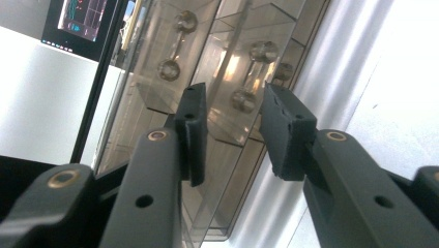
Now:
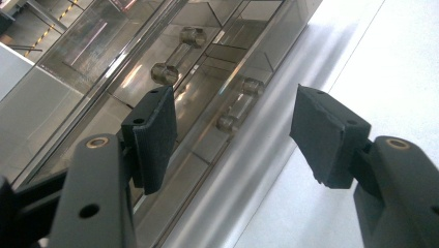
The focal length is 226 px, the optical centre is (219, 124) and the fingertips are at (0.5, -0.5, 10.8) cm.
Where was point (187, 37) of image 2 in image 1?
[177, 26]
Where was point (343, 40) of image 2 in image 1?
out of view
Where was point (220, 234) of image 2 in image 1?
[279, 219]
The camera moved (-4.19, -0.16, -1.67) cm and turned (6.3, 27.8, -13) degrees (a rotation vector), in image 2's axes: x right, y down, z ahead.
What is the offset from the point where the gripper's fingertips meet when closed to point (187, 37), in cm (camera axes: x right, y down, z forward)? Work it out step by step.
Same point in image 1: (177, 26)
Lens distortion: small
Without the rotation = (177, 26) rotated by (-6.3, -27.8, 13) degrees = (75, 16)
Disparity in x = 75 - 187 = -112 px
Pixels from centre = 75 - 219 = -144 px
Depth = (focal length * move right - pixels from centre * move ahead) / disparity = (226 * (-4.19) - (-144) * (-1.67)) / (-112) = (-946.94 - 240.48) / (-112) = -1187.42 / (-112) = 10.6 cm
Right of the camera = (x - centre x) * depth / focal length = (187 - 219) * 10.6 / 226 = -1.5 cm
Down from the camera = (y - centre y) * depth / focal length = (37 - 124) * 10.6 / 226 = -4.1 cm
Offset = (right, down, depth) - fingertips = (-1.5, -4.1, 10.6) - (0.5, -0.5, 10.8) = (-2.0, -3.6, -0.2) cm
Is that point where the fingertips would close? no
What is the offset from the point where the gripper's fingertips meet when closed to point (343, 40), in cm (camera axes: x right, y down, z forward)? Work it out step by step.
Same point in image 1: out of view, so can't triangulate
Depth by eye ~ 17.4 cm
Right of the camera = (x - centre x) * depth / focal length = (343 - 219) * 17.4 / 226 = 9.5 cm
Down from the camera = (y - centre y) * depth / focal length = (40 - 124) * 17.4 / 226 = -6.5 cm
Offset = (right, down, depth) - fingertips = (9.5, -6.5, 17.4) - (0.5, -0.5, 10.8) = (9.0, -6.0, 6.6) cm
Is that point where the fingertips would close? no
